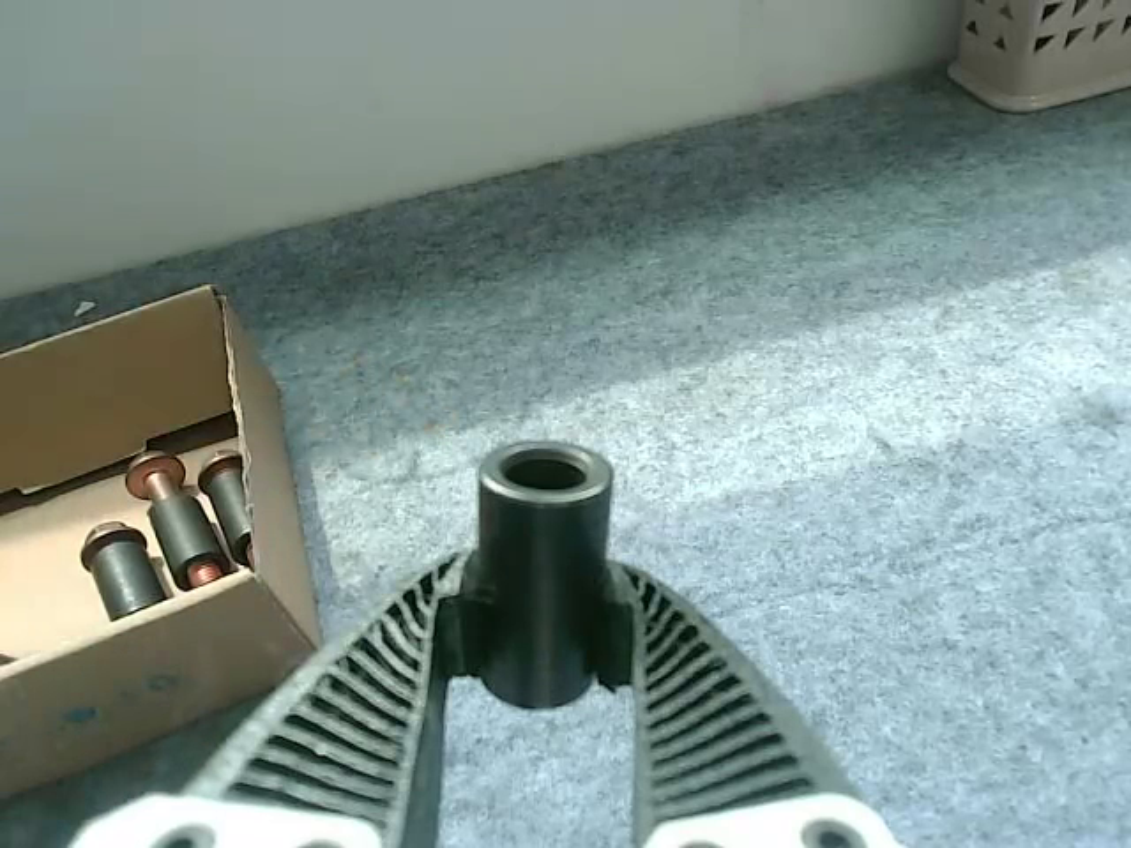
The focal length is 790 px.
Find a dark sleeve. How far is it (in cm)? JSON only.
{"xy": [543, 566], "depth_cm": 11.3}
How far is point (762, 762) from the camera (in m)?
0.086
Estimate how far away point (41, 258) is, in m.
0.428
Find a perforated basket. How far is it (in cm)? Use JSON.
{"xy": [1052, 43], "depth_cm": 39.9}
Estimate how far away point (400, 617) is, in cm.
11.2
